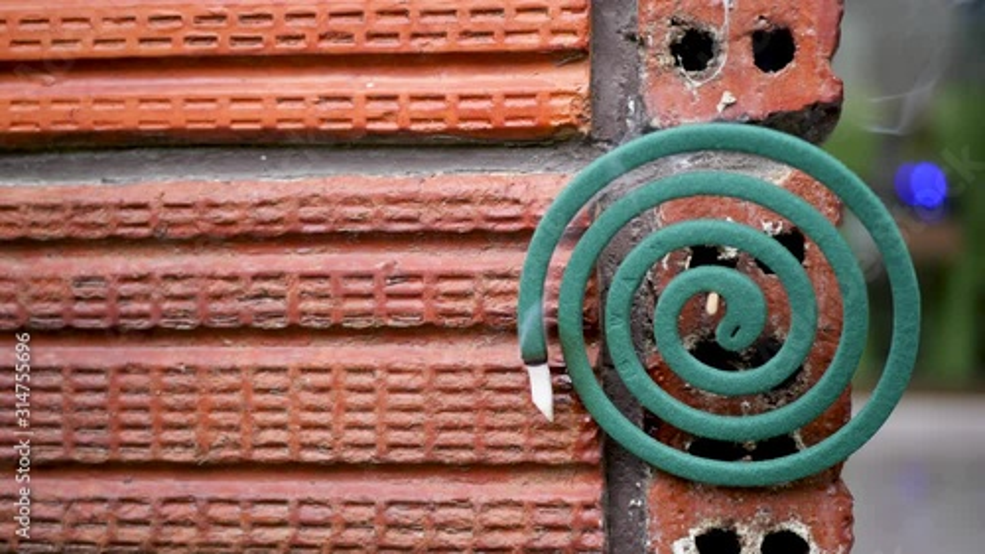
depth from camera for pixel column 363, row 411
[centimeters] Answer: 54.1 cm
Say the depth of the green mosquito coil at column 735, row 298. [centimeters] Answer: 50.9 cm
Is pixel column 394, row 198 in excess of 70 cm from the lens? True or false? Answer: false
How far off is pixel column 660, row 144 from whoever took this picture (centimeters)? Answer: 50.4 cm
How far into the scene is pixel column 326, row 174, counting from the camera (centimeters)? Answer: 54.7 cm
